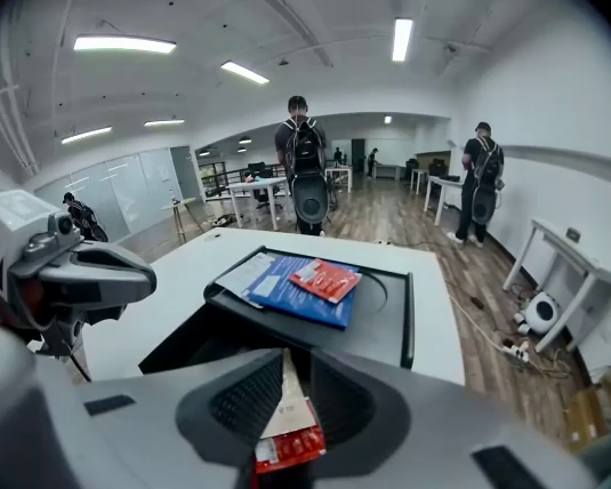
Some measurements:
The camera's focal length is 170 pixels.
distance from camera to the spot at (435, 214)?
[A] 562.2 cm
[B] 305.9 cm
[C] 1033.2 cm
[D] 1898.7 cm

B

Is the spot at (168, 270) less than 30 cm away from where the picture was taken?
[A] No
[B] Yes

A

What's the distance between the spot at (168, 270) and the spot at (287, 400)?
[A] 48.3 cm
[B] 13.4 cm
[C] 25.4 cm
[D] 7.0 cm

A

